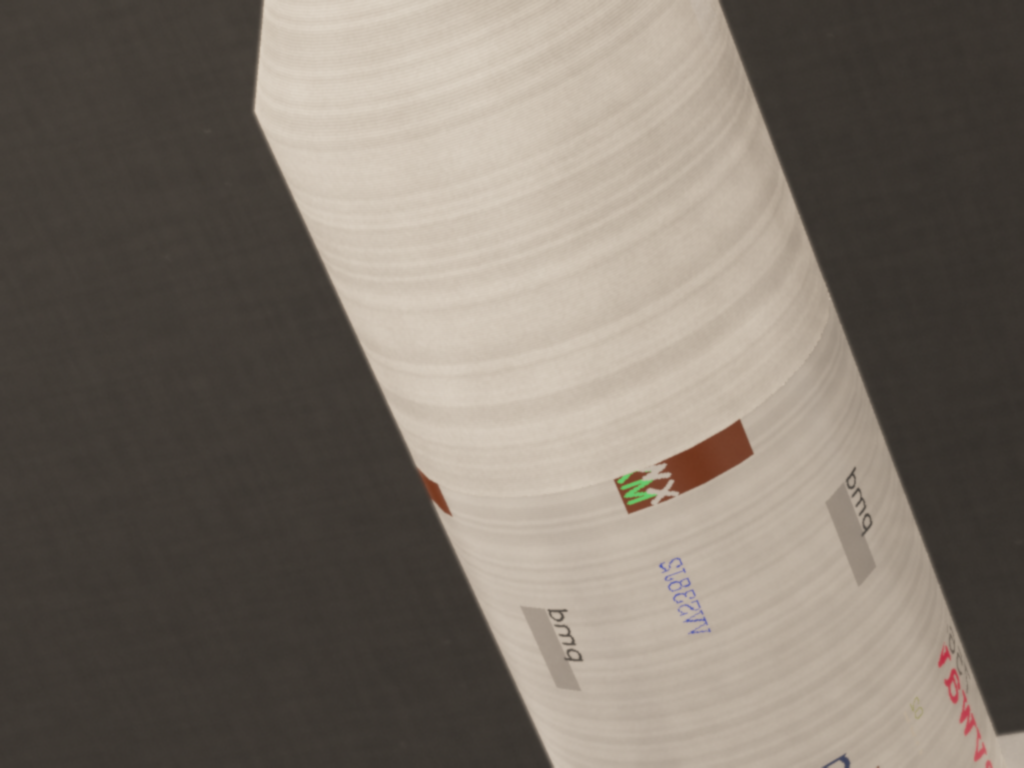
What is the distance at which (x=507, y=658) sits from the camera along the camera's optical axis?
62.6 cm

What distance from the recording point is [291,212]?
86.8 centimetres

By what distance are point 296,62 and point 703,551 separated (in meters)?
0.12

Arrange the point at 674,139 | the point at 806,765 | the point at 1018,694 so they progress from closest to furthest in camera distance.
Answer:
1. the point at 674,139
2. the point at 806,765
3. the point at 1018,694

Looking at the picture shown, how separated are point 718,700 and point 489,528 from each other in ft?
0.18

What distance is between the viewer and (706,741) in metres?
0.60

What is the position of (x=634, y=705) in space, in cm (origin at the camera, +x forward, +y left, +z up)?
(60.2, -2.4, -6.2)

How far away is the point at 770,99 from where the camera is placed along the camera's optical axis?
81.3cm

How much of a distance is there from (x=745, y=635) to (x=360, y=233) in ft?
0.35

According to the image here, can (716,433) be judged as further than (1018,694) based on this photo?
No

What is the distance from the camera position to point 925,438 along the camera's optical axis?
2.813 ft

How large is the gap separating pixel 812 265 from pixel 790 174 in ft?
0.75

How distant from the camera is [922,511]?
871mm

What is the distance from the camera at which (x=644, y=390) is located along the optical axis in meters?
0.57

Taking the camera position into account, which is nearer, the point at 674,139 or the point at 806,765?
the point at 674,139

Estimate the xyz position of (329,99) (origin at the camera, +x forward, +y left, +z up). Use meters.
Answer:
(0.553, 0.032, 0.050)

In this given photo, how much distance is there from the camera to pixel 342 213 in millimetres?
564

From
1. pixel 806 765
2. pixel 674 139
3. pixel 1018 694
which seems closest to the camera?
pixel 674 139

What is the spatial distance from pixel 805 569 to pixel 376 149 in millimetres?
119

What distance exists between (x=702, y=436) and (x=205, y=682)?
1.393ft

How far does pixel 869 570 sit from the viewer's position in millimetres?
604

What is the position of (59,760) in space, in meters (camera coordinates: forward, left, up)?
(1.004, 0.146, -0.121)
